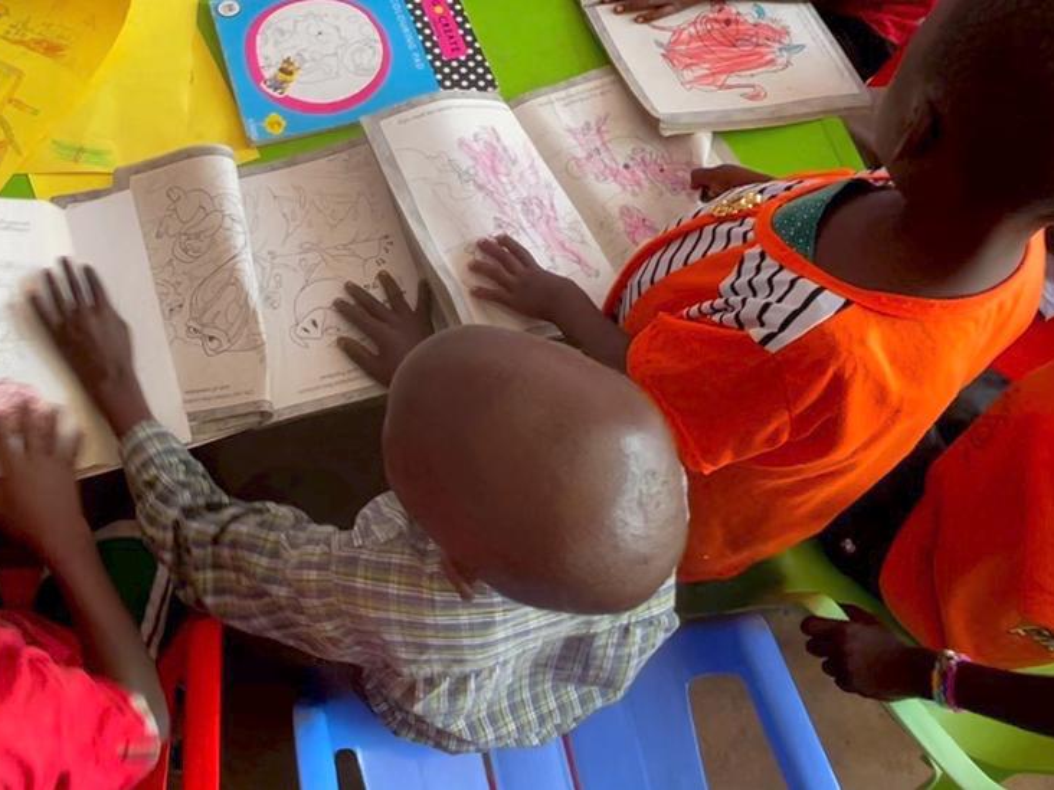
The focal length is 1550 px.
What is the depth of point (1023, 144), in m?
1.022
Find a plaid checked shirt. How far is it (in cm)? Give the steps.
Position in the image: (385, 607)
Edges: (130, 487), (609, 702)
Size in pixels = √((609 − 130)² + (702 − 487)²) = 525 px
Real size ≈ 43.2 cm
Depth = focal length × real size ÷ size in pixels = 1550 × 43.2 ÷ 525 = 127.5 cm
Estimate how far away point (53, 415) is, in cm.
129.2
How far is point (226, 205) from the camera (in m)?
1.382
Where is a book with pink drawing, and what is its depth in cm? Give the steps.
Position in the image: (534, 182)
Edges: (393, 193), (727, 156)
Size in pixels = √((727 − 393)² + (193 − 156)²) = 336 px
Real size ≈ 31.8 cm
Depth = focal length × real size ÷ size in pixels = 1550 × 31.8 ÷ 336 = 146.7 cm
